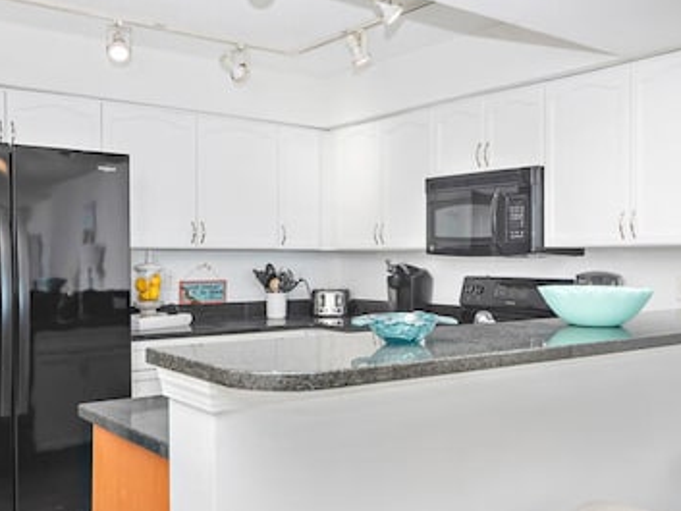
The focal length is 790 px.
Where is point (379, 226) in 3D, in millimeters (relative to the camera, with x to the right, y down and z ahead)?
(232, -168, 4652)

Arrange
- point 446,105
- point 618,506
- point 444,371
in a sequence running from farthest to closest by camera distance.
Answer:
1. point 446,105
2. point 618,506
3. point 444,371

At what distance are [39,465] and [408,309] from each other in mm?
2047

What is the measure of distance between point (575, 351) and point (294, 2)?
2420 millimetres

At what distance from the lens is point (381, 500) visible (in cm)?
161

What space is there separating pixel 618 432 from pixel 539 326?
37 centimetres

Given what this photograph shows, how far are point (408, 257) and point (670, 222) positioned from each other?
6.51 feet

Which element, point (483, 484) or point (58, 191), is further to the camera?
point (58, 191)

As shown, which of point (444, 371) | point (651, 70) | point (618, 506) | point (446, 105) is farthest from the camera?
point (446, 105)

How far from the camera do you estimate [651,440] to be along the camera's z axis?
2160 millimetres

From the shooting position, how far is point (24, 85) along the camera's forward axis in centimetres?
393

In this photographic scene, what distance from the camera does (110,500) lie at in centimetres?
194

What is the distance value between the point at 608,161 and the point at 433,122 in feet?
3.88

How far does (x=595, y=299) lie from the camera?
1.96 m

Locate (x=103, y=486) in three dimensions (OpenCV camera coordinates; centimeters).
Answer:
(-58, 57, 198)

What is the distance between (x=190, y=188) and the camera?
448cm

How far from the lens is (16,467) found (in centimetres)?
349

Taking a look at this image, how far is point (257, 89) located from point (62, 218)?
5.12 ft

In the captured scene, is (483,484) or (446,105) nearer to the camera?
(483,484)

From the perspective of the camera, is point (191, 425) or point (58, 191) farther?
point (58, 191)

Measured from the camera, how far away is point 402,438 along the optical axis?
164cm

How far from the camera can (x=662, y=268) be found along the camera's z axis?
3437 millimetres

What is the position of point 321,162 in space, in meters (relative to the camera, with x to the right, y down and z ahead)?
(-0.11, -0.58, 5.02)
